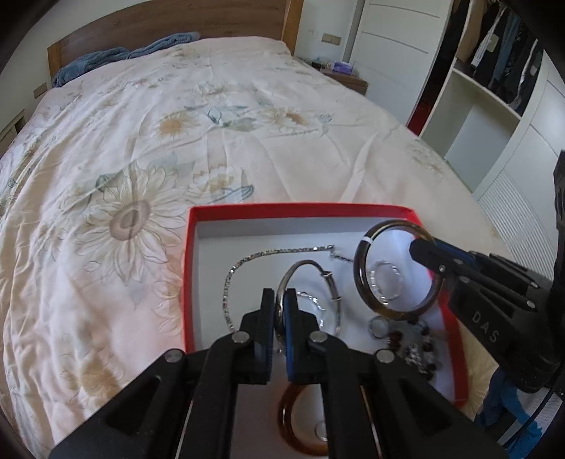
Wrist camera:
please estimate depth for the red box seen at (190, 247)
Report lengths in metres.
0.134 m
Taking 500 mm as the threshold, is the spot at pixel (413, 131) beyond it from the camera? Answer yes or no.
yes
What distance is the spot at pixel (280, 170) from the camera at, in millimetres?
229 mm
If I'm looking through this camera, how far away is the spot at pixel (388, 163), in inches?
10.6 in
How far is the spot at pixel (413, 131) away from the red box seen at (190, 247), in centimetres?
150.5 cm
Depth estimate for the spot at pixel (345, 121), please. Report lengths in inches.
13.9 in
